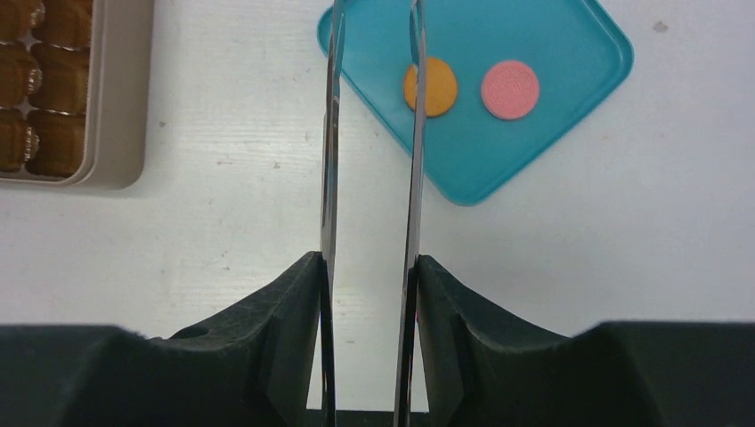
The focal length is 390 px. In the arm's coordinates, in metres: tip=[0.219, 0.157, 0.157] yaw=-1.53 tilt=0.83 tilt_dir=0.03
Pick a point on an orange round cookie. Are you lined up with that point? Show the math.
Orange round cookie: at (442, 79)
Going straight down, the gripper lands at: (367, 228)
Offset right in the picture: about 0.057 m
Offset up in the picture: about 0.113 m
Picture right, in the arm's axes = (cos(yaw), sin(yaw)) = (cos(-1.53), sin(-1.53)) = (0.041, -0.999)
Picture up, in the arm's axes = (-sin(yaw), cos(yaw)) = (0.999, 0.041)
Move = offset right * picture right + offset up * picture up = 0.057 * (0.041, -0.999) + 0.113 * (0.999, 0.041) = (0.115, -0.052) m
Target = tip + move = (0.219, 0.157) + (0.115, -0.052) = (0.334, 0.105) m
Distance to move = sqrt(0.115^2 + (-0.052)^2) = 0.126 m
Lined up (within 0.02 m)? 0.126 >= 0.02, so no
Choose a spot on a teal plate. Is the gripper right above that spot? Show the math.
Teal plate: at (559, 35)
Going straight down, the gripper lands at: (367, 228)
Offset right in the picture: about 0.150 m
Offset up in the picture: about 0.152 m
Picture right, in the arm's axes = (cos(yaw), sin(yaw)) = (cos(-1.53), sin(-1.53)) = (0.041, -0.999)
Picture up, in the arm's axes = (-sin(yaw), cos(yaw)) = (0.999, 0.041)
Move = offset right * picture right + offset up * picture up = 0.150 * (0.041, -0.999) + 0.152 * (0.999, 0.041) = (0.158, -0.144) m
Target = tip + move = (0.219, 0.157) + (0.158, -0.144) = (0.377, 0.013) m
Distance to move = sqrt(0.158^2 + (-0.144)^2) = 0.214 m
Lined up (within 0.02 m)? 0.214 >= 0.02, so no
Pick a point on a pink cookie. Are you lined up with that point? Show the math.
Pink cookie: at (509, 82)
Going straight down, the gripper lands at: (367, 228)
Offset right in the picture: about 0.109 m
Offset up in the picture: about 0.113 m
Picture right, in the arm's axes = (cos(yaw), sin(yaw)) = (cos(-1.53), sin(-1.53)) = (0.041, -0.999)
Picture up, in the arm's axes = (-sin(yaw), cos(yaw)) = (0.999, 0.041)
Move = offset right * picture right + offset up * picture up = 0.109 * (0.041, -0.999) + 0.113 * (0.999, 0.041) = (0.117, -0.104) m
Target = tip + move = (0.219, 0.157) + (0.117, -0.104) = (0.336, 0.053) m
Distance to move = sqrt(0.117^2 + (-0.104)^2) = 0.157 m
Lined up (within 0.02 m)? 0.157 >= 0.02, so no
